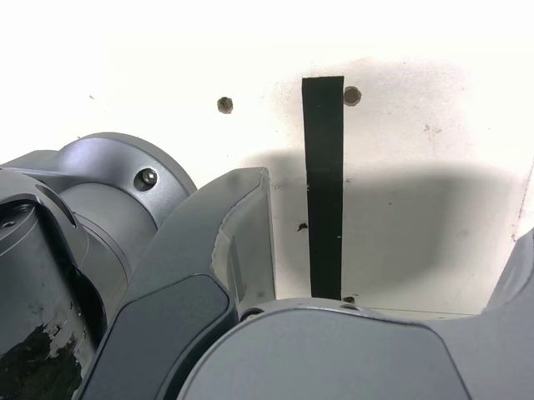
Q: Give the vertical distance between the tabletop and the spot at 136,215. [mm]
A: 33 millimetres
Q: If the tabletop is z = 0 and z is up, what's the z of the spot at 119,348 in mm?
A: 133 millimetres
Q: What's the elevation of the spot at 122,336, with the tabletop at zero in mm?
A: 130 millimetres
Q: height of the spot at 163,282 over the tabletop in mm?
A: 117 millimetres
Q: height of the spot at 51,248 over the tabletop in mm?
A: 95 millimetres
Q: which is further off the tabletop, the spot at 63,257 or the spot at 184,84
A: The spot at 63,257
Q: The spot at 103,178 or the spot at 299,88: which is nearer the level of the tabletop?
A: The spot at 299,88
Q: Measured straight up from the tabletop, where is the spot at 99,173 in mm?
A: 24 millimetres
